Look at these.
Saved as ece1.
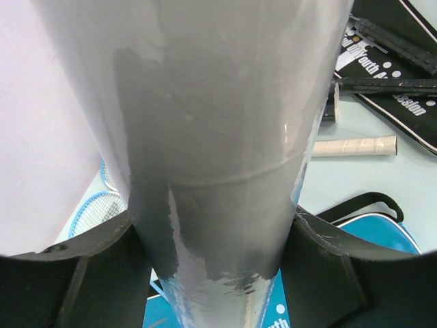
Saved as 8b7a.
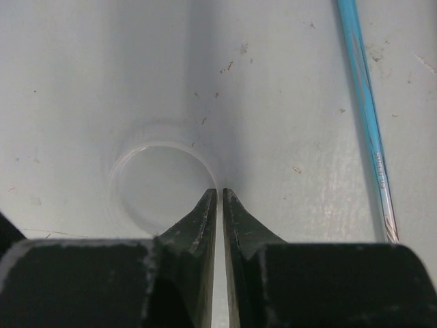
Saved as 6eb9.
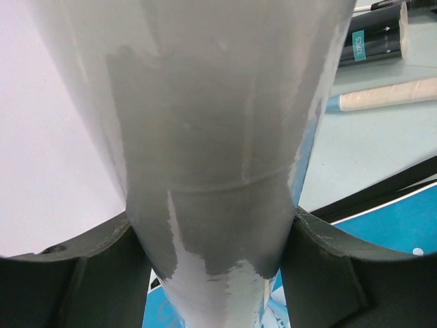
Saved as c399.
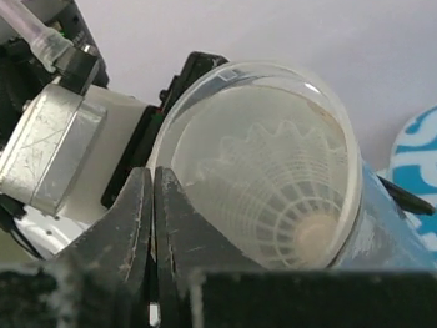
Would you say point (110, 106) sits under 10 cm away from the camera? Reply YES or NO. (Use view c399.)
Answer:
NO
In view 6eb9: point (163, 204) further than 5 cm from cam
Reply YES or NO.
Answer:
YES
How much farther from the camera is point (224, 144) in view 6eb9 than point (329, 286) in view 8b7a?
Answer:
2.7 cm
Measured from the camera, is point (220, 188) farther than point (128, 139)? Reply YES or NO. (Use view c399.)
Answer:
NO
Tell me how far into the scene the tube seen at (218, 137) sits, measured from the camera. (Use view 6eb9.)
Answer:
5.6 cm
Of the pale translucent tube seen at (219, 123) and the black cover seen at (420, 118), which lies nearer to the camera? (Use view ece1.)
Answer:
The pale translucent tube
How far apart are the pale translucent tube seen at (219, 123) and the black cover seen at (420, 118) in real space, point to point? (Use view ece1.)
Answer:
45.1 cm
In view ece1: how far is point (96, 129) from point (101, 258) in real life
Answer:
3.5 cm
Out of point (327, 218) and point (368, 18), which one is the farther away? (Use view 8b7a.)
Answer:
Point (327, 218)
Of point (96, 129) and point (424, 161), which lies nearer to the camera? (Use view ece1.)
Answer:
Point (96, 129)
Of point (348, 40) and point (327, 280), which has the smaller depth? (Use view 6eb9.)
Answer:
Point (327, 280)
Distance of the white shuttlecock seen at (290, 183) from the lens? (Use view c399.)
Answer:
13.6 cm
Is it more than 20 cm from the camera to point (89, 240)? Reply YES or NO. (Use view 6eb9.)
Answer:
NO
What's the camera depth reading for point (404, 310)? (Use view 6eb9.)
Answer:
4.8 cm
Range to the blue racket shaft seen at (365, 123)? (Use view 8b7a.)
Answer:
13.6 cm
